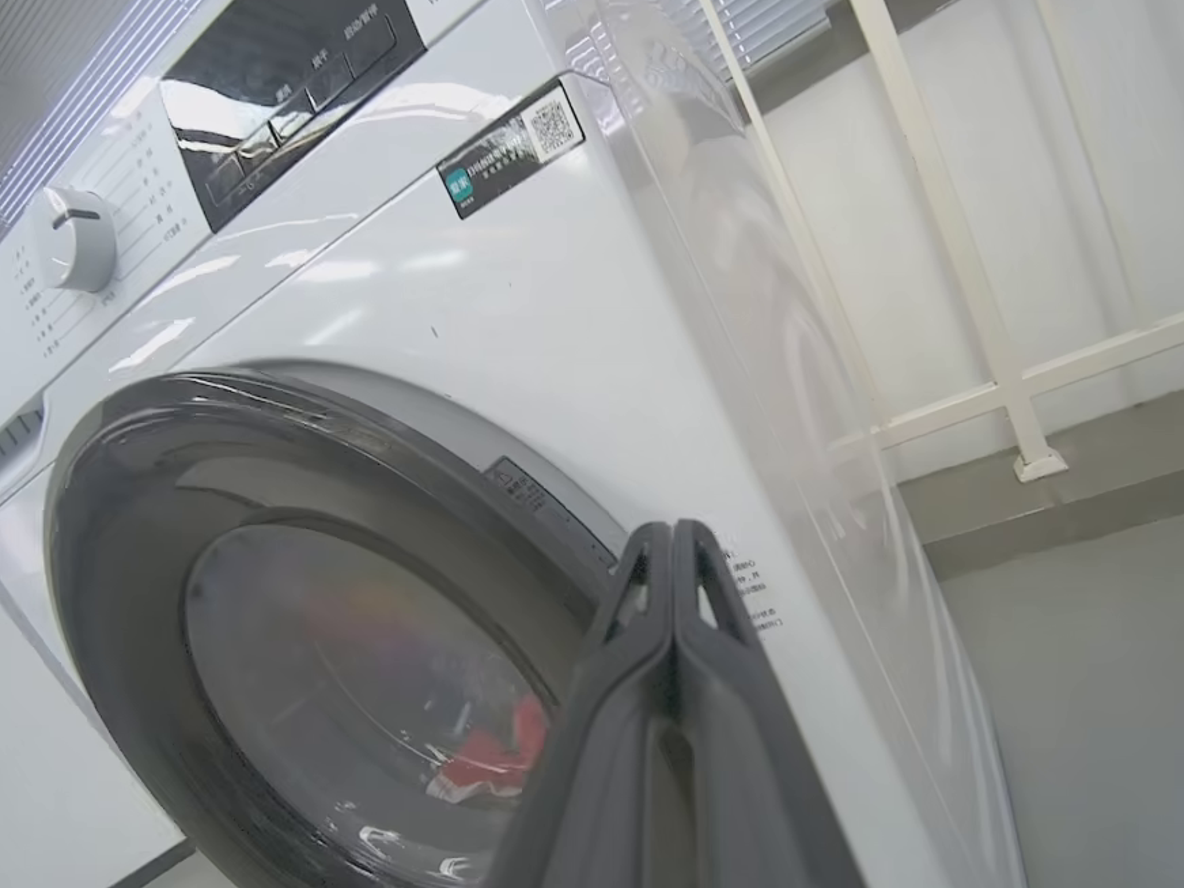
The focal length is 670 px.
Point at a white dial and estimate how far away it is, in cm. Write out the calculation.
Location: (75, 235)
Endpoints: (57, 186), (90, 293)
Size in pixels = √((90 − 57)² + (293 − 186)²) = 112 px
True size ≈ 5.8 cm
Depth = focal length × true size ÷ size in pixels = 670 × 5.8 ÷ 112 = 34.7 cm
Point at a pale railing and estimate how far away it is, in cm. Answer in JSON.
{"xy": [1006, 354], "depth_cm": 99.0}
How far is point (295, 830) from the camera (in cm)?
48.2
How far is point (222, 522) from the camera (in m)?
0.376
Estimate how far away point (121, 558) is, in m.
0.402
